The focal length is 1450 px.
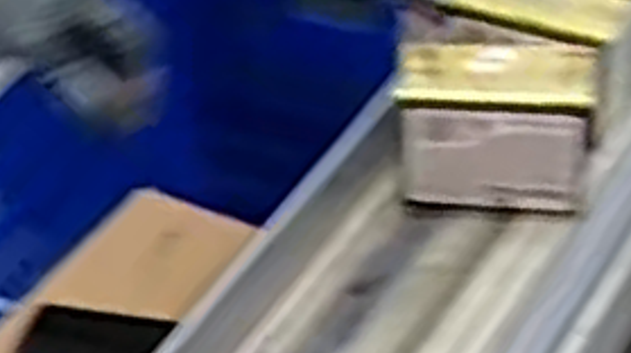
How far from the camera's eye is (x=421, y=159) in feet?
3.042

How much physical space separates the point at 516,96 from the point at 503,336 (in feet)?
0.504

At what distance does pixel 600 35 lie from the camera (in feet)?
3.217

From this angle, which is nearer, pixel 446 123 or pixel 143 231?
pixel 446 123

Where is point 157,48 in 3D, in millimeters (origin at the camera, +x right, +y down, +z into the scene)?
(-93, -75, 865)

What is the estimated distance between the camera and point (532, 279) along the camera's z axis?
87.2 centimetres

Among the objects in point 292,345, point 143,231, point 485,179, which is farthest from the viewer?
point 143,231

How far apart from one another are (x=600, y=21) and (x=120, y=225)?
48.7 centimetres

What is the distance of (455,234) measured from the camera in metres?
0.948

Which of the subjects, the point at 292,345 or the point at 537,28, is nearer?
the point at 292,345

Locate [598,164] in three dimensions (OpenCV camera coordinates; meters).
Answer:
(0.197, -0.009, 1.010)

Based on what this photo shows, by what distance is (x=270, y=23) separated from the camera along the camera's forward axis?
1523 mm

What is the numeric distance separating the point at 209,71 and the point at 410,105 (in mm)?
738

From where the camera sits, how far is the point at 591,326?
87.9 centimetres

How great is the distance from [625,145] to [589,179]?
37 millimetres

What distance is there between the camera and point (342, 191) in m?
0.947

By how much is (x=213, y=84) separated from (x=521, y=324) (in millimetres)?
850

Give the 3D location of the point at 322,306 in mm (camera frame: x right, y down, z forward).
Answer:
(4, 76, 846)

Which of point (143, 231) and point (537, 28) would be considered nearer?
point (537, 28)

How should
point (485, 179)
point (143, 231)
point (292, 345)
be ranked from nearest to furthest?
point (292, 345)
point (485, 179)
point (143, 231)

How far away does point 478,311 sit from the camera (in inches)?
33.38

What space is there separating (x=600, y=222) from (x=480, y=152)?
87 millimetres

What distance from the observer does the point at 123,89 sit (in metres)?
0.850
